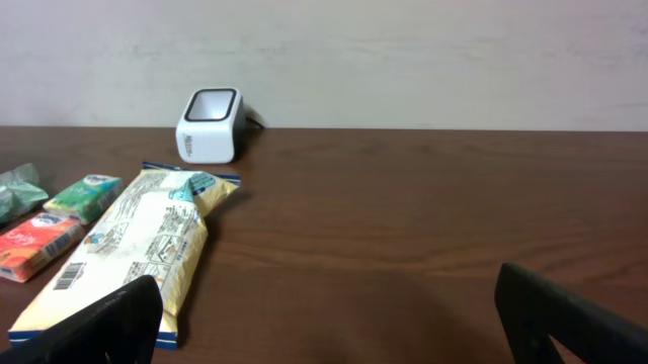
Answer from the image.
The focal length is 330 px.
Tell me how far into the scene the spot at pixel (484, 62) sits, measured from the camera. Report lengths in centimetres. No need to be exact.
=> 53
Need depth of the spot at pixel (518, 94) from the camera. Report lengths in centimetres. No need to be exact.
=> 55
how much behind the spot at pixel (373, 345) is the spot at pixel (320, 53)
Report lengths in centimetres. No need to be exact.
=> 29
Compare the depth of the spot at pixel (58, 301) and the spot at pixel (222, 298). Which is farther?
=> spot at pixel (58, 301)
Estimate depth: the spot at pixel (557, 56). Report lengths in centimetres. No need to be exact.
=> 51
